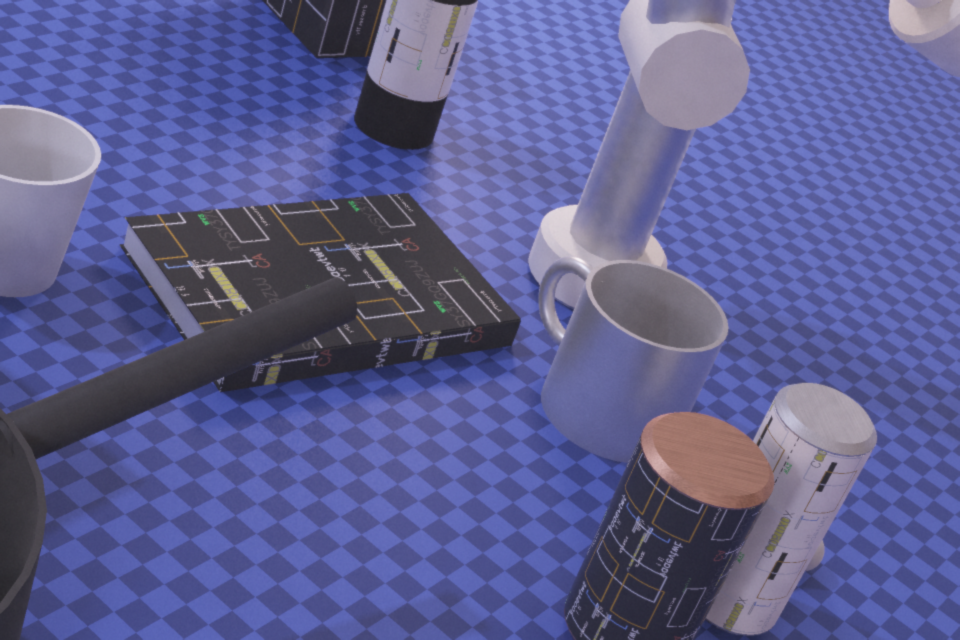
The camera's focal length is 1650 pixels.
Quick one: depth of the point at (191, 116)? Reply in plain English.

Depth: 1119 mm.

Distance from camera: which is greater, the book at (307, 249) or the can at (801, 504)? Reply in plain English.

Farther: the book

Estimate how far the mug at (622, 366) lies from the book at (307, 249) in the physical scene. Reply in plain English.

My estimate is 210 mm.

what is distance between the point at (329, 223) and the can at (801, 504)
Reply in plain English.

It's about 366 mm.

Report the depth value at the point at (261, 94). Reply in plain English.

The point at (261, 94) sits about 1172 mm away.

